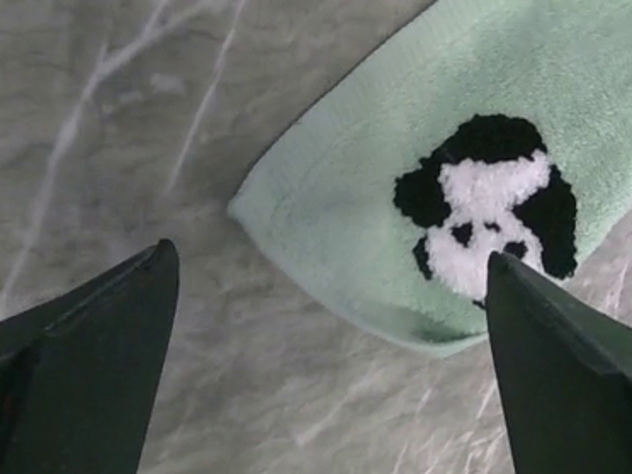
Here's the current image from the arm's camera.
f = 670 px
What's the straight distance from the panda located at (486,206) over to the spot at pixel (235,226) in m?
0.088 m
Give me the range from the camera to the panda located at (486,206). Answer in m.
0.229 m
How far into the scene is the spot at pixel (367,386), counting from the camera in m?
0.252 m
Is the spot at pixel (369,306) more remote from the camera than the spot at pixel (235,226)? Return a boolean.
True
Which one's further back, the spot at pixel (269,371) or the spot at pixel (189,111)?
The spot at pixel (269,371)
